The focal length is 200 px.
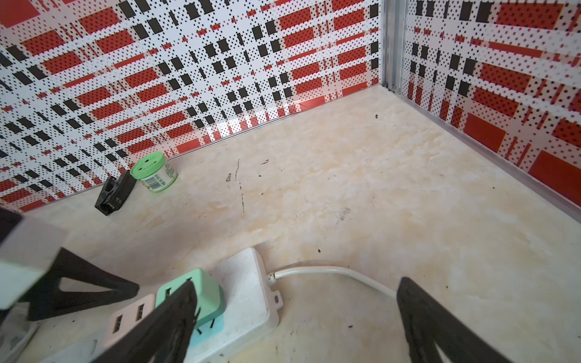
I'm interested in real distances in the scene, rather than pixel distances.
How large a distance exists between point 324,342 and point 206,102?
523 mm

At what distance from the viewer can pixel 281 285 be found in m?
0.23

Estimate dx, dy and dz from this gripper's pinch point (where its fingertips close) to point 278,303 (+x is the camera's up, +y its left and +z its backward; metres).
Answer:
(-0.073, 0.015, -0.117)

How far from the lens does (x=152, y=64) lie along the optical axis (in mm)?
443

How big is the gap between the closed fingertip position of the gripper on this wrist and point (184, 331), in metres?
0.05

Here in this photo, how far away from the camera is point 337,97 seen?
0.54 metres

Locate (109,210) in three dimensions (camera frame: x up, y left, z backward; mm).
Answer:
(-64, 378, -413)

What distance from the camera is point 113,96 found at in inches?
18.27

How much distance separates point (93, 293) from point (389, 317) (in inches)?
10.96

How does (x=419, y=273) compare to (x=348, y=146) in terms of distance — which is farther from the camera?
(x=348, y=146)

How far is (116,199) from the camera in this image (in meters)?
0.42

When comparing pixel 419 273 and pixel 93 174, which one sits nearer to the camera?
pixel 419 273

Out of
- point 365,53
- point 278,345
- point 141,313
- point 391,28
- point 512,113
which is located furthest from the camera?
point 365,53

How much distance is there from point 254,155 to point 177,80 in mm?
257

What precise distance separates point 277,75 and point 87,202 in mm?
533

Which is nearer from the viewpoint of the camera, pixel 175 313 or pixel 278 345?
pixel 175 313

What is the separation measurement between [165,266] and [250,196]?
151 mm

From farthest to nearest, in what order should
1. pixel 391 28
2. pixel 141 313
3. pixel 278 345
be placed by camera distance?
pixel 391 28, pixel 278 345, pixel 141 313

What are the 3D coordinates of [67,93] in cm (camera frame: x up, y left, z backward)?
(17.1, 49.4, -44.2)

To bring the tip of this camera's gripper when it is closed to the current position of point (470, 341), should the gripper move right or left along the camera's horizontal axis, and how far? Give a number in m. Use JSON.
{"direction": "right", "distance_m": 0.055}

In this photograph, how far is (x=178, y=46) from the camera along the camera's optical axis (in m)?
0.43

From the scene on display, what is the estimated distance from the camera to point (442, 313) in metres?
0.07

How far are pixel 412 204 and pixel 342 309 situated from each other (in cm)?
14.3

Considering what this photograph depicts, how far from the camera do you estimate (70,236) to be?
0.40 meters

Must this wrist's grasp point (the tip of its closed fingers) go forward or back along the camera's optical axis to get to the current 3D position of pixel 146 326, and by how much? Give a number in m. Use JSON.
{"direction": "back", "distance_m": 0.027}

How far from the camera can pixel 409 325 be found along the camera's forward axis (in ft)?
0.28

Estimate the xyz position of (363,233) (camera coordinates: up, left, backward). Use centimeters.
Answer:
(-6.3, -8.3, -24.2)
